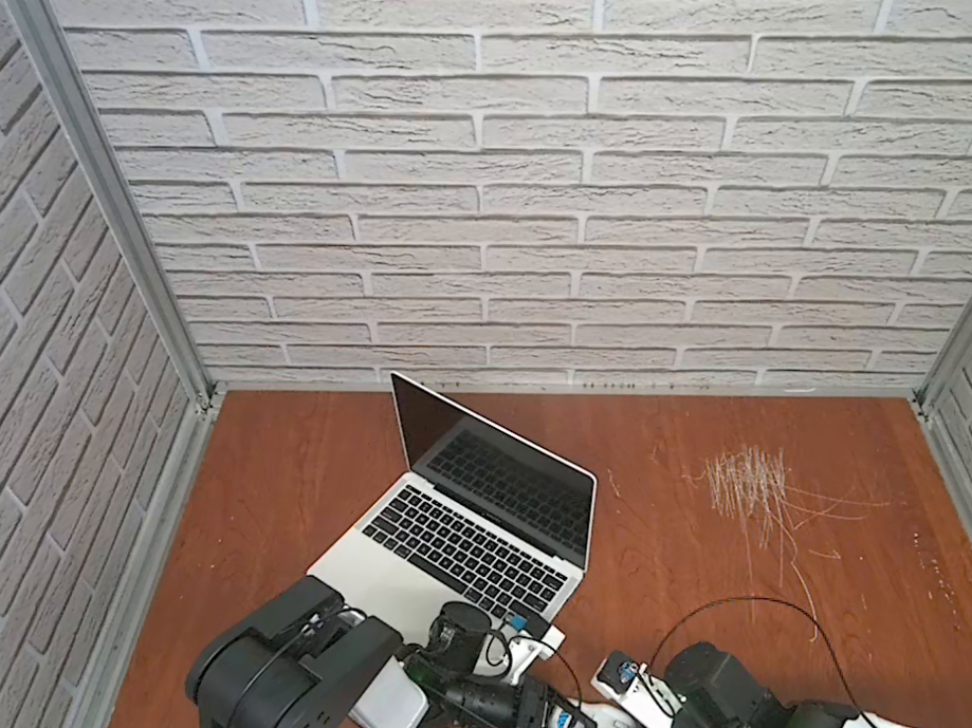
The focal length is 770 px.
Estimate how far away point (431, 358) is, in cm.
122.9
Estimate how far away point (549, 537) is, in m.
1.04
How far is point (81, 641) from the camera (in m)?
0.96
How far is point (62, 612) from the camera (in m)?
0.91
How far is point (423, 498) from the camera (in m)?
1.09
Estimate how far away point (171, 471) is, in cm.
118.3
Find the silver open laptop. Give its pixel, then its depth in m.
(484, 515), 1.067 m
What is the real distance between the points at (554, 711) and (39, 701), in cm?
58.9
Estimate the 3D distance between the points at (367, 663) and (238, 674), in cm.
8.6
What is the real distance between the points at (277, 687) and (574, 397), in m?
0.81
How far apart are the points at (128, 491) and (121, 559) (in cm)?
9.3
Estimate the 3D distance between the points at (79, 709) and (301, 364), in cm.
58.0
